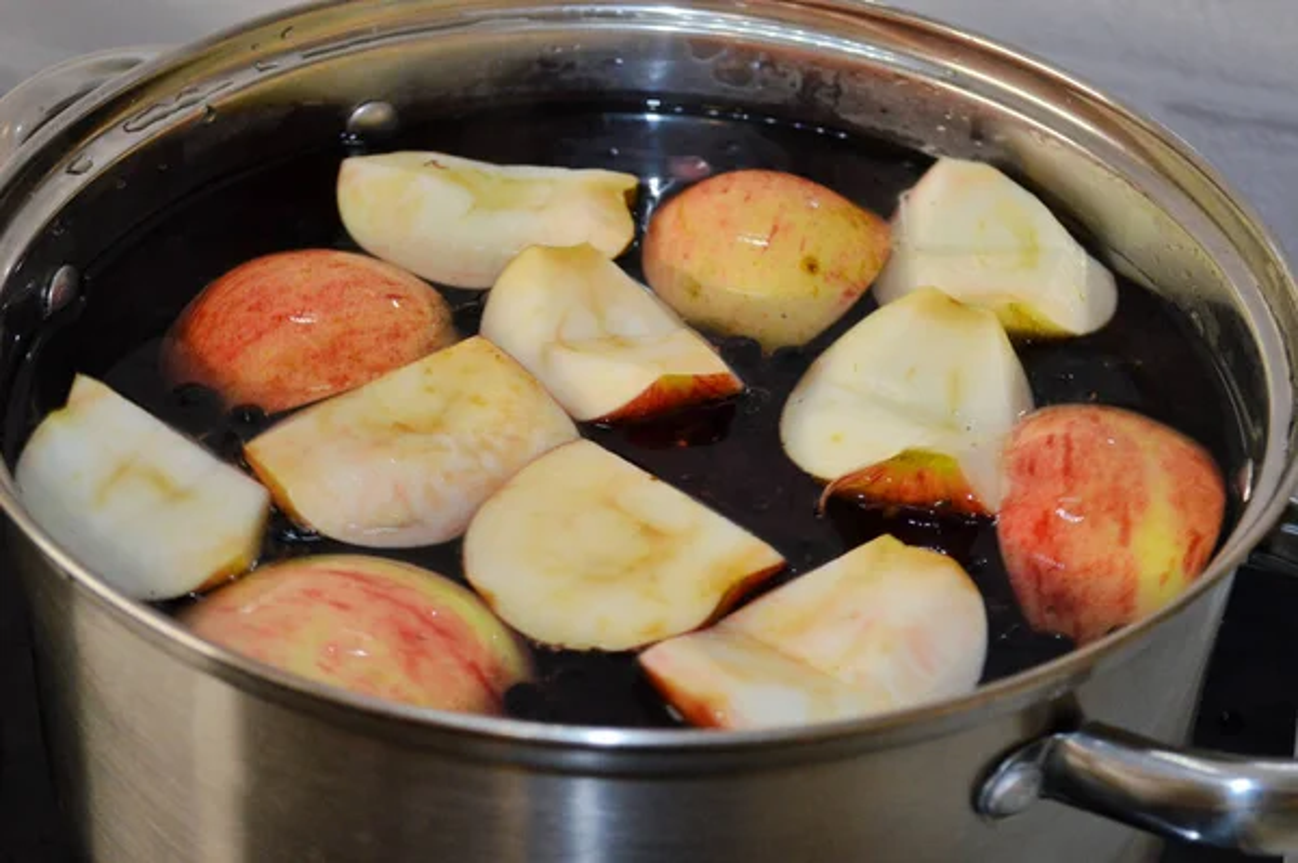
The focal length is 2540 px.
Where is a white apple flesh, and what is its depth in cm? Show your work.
Position in the image: (831, 645)
Opposite edges: (658, 684), (983, 606)
Apparent size = sqrt((983 - 658)**2 + (684 - 606)**2) = 334 px
Real size ~ 6.4 cm
Depth = focal length * real size / apparent size = 2540 * 6.4 / 334 = 48.7 cm
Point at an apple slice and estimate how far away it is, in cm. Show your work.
Position in the image: (371, 632)
Opposite edges: (193, 606), (526, 662)
Apparent size = sqrt((526 - 193)**2 + (662 - 606)**2) = 338 px
Real size ~ 6.5 cm
Depth = focal length * real size / apparent size = 2540 * 6.5 / 338 = 48.8 cm
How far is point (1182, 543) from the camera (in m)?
0.524
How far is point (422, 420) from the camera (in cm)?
53.8
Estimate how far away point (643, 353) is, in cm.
55.6
